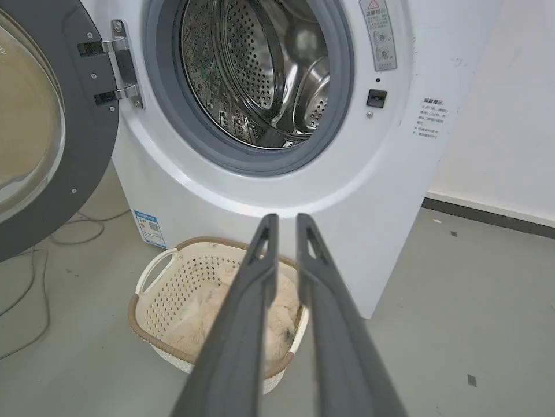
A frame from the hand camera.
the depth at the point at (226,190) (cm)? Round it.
57 cm
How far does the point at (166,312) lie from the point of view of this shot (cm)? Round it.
58 cm
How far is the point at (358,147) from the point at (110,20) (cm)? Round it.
44 cm
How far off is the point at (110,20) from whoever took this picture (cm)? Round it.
44 cm
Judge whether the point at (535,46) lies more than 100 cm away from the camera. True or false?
false
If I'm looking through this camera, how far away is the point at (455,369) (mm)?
564 mm
